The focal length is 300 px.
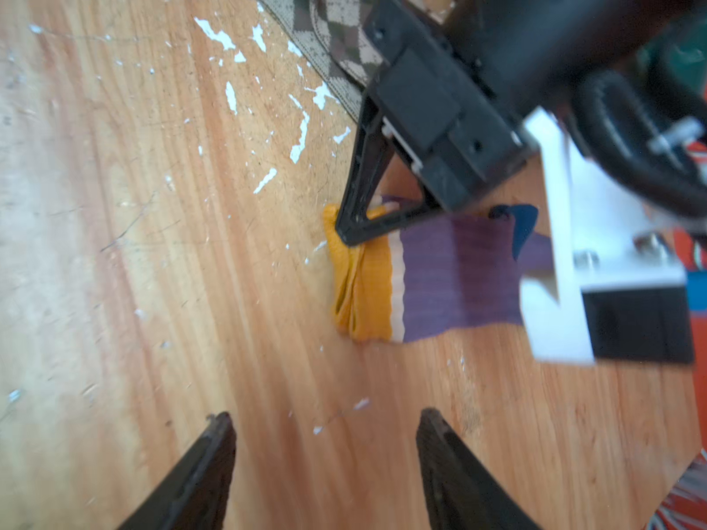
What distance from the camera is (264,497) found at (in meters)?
0.169

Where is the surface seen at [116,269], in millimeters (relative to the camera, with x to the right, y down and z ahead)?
(-115, 2, 135)

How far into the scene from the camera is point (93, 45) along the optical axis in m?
0.130

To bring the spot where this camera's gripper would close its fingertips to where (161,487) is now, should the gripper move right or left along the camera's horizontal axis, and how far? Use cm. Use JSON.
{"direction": "left", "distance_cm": 3.3}

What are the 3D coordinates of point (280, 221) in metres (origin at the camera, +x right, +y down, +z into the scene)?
(-0.044, -0.024, 0.174)

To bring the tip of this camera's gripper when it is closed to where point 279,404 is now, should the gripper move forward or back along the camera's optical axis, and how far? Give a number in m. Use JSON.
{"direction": "forward", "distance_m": 0.078}

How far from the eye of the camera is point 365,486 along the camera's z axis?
0.202 metres

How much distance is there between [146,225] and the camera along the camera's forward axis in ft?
0.462

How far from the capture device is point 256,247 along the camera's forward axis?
0.167 metres

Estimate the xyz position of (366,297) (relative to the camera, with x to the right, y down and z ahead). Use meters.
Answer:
(0.008, 0.019, 0.193)

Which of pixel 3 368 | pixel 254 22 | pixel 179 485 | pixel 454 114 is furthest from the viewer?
pixel 254 22

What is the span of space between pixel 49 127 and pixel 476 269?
276 mm

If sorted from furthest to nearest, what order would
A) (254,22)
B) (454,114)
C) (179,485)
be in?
(254,22), (454,114), (179,485)

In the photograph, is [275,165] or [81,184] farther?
[275,165]

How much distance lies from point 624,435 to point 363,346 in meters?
0.365

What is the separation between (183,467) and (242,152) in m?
0.144

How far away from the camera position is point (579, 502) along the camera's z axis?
1.062 ft

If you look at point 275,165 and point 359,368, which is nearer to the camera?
point 275,165

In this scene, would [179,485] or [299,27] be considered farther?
[299,27]

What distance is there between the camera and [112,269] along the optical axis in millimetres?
134

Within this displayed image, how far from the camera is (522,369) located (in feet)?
0.925

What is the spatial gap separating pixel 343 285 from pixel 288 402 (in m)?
0.073

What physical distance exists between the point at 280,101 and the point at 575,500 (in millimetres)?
431

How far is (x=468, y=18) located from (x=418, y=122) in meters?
0.039

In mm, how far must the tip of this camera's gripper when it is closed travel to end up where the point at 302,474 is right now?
112

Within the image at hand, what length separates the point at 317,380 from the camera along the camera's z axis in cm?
18.5

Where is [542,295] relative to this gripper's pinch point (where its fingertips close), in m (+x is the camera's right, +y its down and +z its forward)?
(0.079, -0.037, 0.022)
